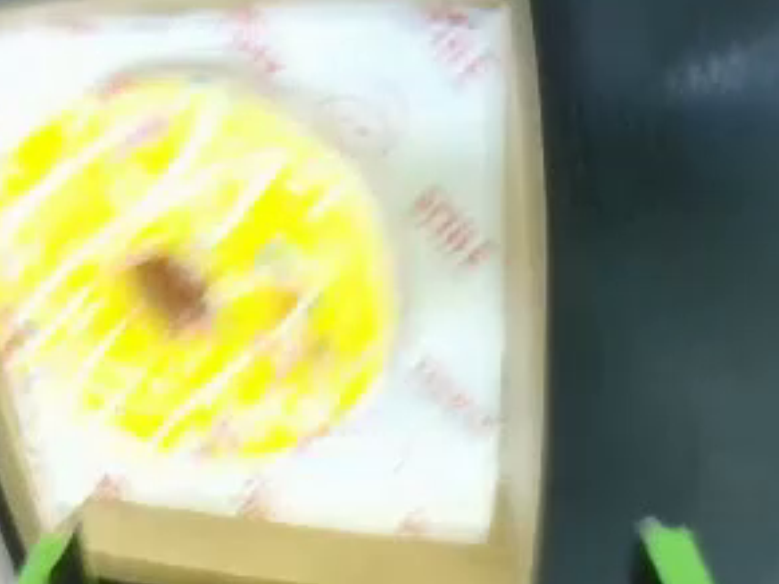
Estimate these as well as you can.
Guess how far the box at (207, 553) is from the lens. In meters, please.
0.240 m.
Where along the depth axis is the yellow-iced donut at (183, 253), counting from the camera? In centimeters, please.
19.9 cm.
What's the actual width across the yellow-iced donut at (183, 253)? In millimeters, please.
92 mm.
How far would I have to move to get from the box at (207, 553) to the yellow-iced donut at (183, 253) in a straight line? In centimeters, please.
8.5 cm.
